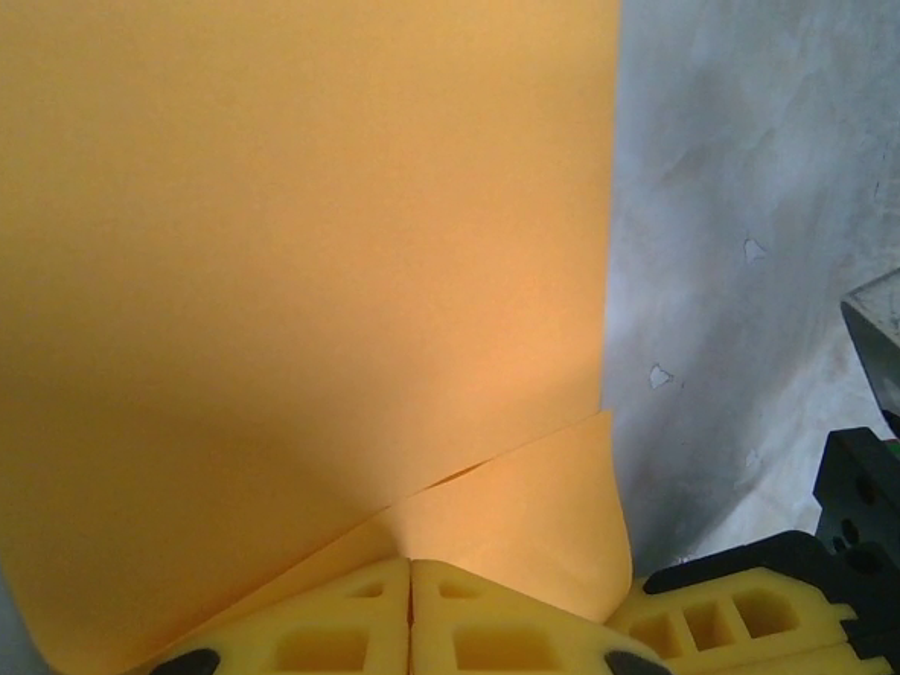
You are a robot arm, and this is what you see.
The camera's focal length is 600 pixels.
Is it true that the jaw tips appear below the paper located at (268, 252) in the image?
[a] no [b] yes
[b] yes
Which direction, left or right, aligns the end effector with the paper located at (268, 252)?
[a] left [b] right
[a] left
